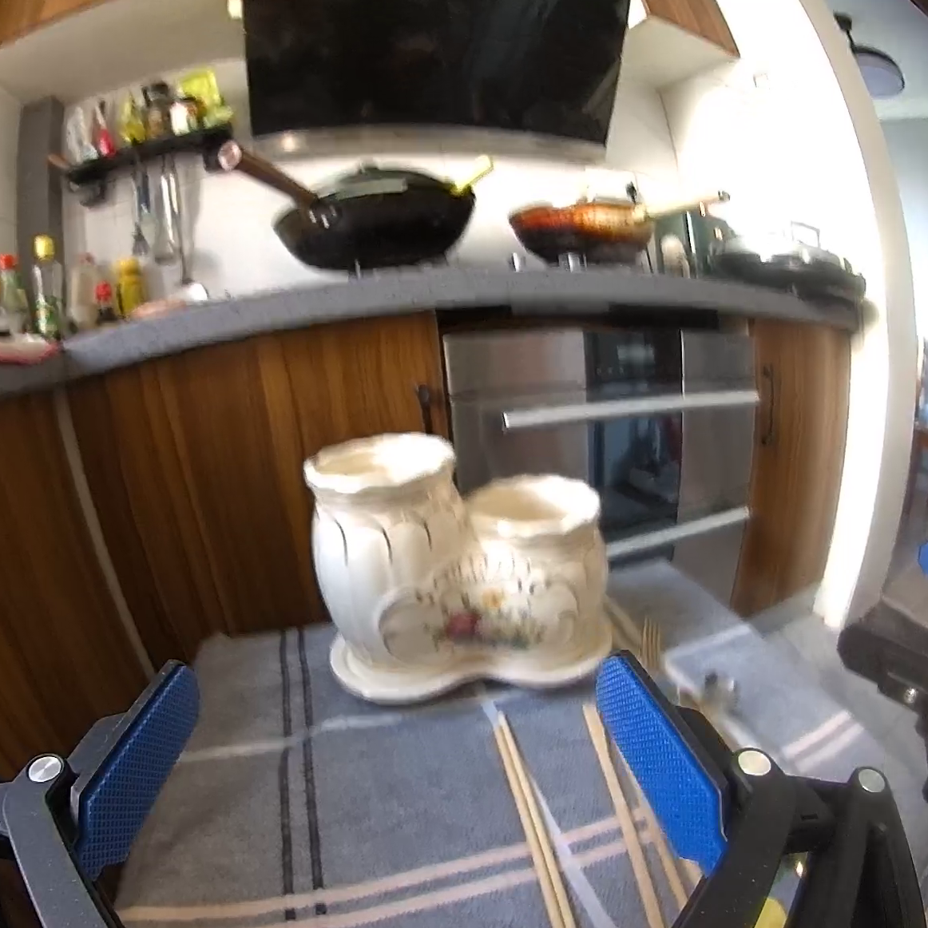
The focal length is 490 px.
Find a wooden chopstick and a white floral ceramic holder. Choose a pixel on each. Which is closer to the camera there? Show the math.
Wooden chopstick: pixel (533, 827), depth ≈ 20.3 cm
White floral ceramic holder: pixel (440, 589), depth ≈ 26.0 cm
Comparison: 20.3 < 26.0
Closer to the camera: wooden chopstick
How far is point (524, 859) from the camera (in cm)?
18.6
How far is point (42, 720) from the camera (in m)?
0.34
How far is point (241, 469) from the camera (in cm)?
57.1
